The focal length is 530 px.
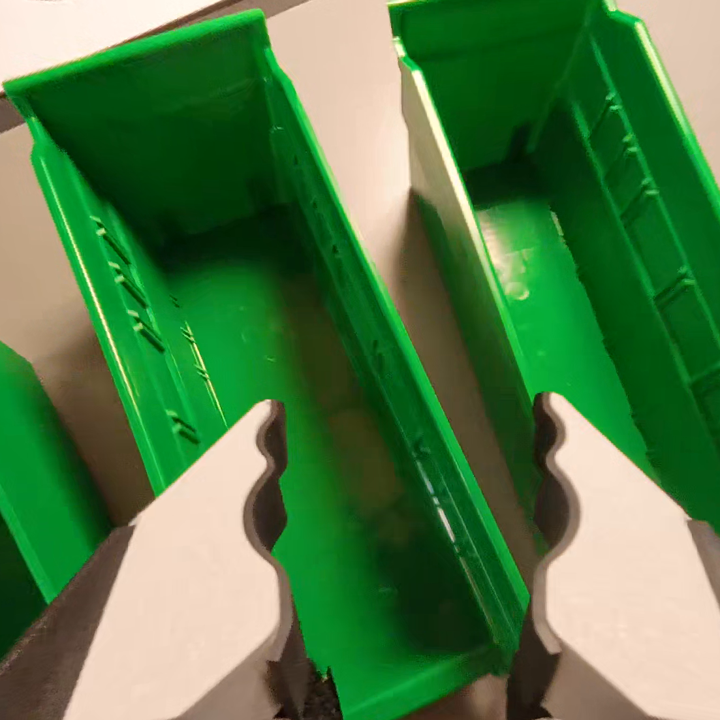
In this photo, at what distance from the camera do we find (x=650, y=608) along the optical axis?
6.5cm

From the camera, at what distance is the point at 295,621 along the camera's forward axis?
73 mm

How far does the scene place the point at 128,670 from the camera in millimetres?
64

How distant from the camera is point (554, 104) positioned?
0.31 meters

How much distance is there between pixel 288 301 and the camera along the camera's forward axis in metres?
0.32

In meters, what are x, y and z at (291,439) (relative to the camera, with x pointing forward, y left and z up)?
(0.290, 0.036, -0.047)

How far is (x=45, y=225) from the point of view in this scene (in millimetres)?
342

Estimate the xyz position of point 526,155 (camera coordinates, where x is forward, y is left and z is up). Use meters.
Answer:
(0.347, -0.106, 0.121)

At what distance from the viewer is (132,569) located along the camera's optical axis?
0.08 meters

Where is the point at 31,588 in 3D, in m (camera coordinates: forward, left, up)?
(0.267, 0.164, -0.119)

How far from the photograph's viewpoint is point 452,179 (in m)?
0.22

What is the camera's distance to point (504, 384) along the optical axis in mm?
230
